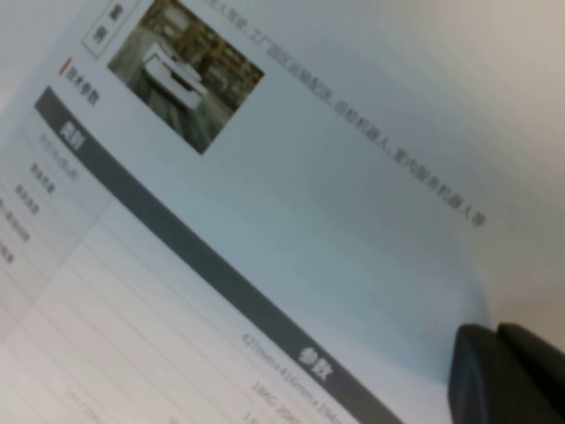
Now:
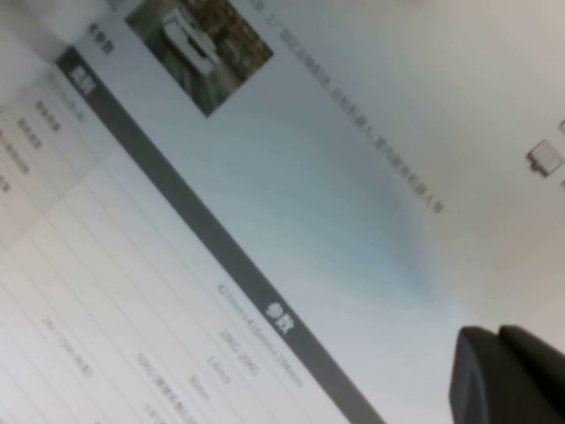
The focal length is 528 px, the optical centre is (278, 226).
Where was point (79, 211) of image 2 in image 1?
[87, 274]
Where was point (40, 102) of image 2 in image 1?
[34, 164]
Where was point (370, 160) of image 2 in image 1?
[389, 175]
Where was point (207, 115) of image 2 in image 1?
[200, 152]
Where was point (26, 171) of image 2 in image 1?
[26, 239]
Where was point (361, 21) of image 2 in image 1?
[356, 20]
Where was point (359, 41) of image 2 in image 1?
[357, 44]
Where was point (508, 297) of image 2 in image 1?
out of view
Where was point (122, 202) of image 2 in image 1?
[128, 259]
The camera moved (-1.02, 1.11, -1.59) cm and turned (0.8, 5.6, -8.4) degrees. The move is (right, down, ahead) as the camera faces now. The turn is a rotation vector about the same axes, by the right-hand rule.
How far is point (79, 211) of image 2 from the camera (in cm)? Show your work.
Same point in image 1: (87, 274)
Lens distortion: small
With the camera's turn undone = (87, 274) rotated by (-0.8, -5.6, 8.4) degrees = (20, 250)
Disparity in x = 20 - 79 = -59 px
Pixels from centre = 20 - 278 = -258 px
Depth = (focal length * move right - pixels from centre * move ahead) / disparity = (528 * (-1.02) - (-258) * (-1.59)) / (-59) = (-538.56 - 410.22) / (-59) = -948.78 / (-59) = 16.1 cm
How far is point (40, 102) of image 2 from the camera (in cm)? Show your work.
Same point in image 1: (34, 164)
Lens distortion: small
With the camera's turn undone = (34, 164) rotated by (-0.8, -5.6, 8.4) degrees = (-19, 128)
Disparity in x = -19 - 40 = -59 px
Pixels from centre = -19 - 278 = -297 px
Depth = (focal length * move right - pixels from centre * move ahead) / disparity = (528 * (-1.02) - (-297) * (-1.59)) / (-59) = (-538.56 - 472.23) / (-59) = -1010.79 / (-59) = 17.1 cm
